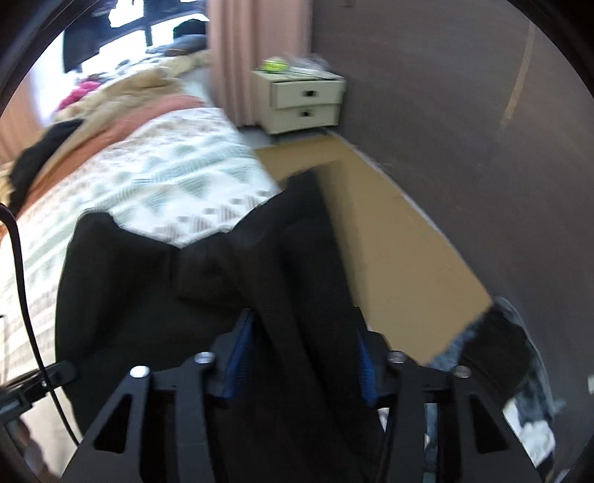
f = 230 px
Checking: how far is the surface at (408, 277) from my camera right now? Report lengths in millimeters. 774
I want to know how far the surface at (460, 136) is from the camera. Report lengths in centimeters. 63.1
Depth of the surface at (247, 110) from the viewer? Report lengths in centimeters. 120.9
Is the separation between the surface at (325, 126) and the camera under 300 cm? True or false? True
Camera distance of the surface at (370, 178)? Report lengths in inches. 42.9
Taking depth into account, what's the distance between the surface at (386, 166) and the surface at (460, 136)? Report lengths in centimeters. 47.5
